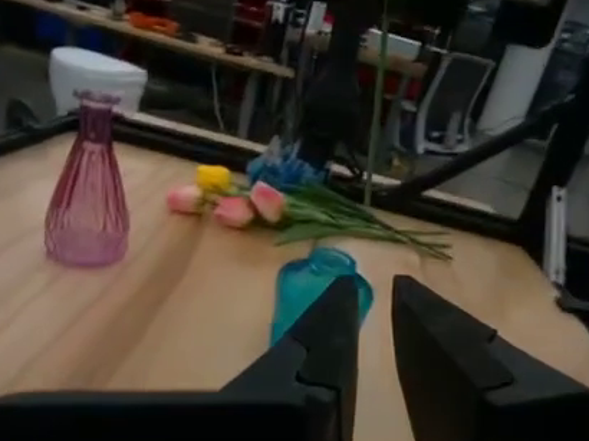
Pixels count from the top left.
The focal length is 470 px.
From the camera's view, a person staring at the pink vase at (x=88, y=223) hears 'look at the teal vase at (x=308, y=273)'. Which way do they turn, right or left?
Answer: Right.
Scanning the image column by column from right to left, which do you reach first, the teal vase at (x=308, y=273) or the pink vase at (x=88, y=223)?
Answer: The teal vase.
